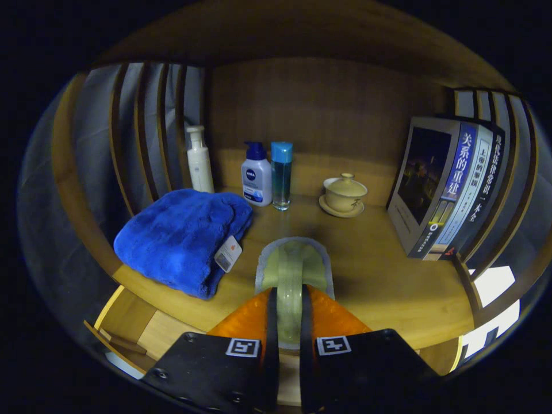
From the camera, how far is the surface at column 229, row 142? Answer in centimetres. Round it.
41
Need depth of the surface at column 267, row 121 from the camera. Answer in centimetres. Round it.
36
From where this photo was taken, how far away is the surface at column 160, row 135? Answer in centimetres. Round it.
27
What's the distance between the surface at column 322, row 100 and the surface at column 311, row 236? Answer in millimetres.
297
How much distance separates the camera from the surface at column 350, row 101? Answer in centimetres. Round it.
29
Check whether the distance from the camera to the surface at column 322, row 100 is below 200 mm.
no
